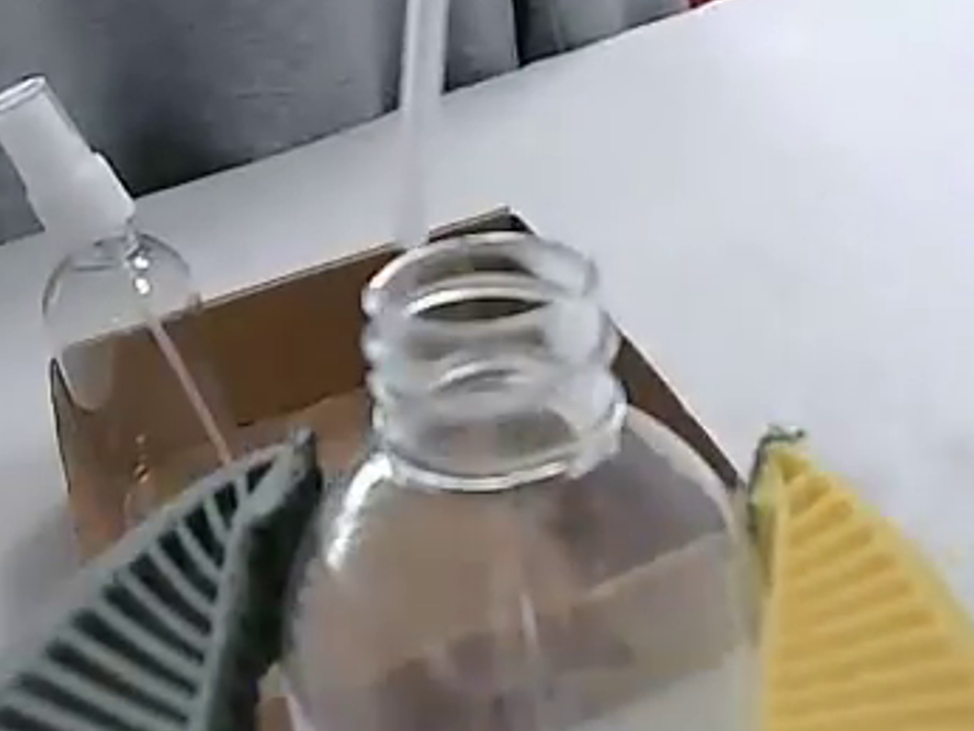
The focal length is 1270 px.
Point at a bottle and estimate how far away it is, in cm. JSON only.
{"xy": [518, 664], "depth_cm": 10.1}
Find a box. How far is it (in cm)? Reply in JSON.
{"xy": [278, 354], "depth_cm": 41.2}
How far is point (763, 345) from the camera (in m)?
0.423
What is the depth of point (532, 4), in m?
0.609
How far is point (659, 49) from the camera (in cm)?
60.1
